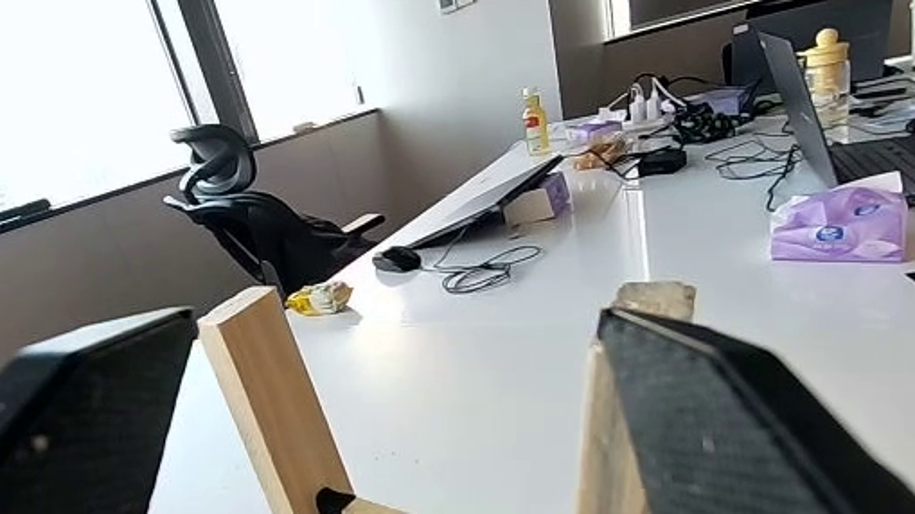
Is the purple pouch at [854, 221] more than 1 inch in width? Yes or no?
yes
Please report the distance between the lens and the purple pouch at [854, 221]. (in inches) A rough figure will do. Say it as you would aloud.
seventeen inches
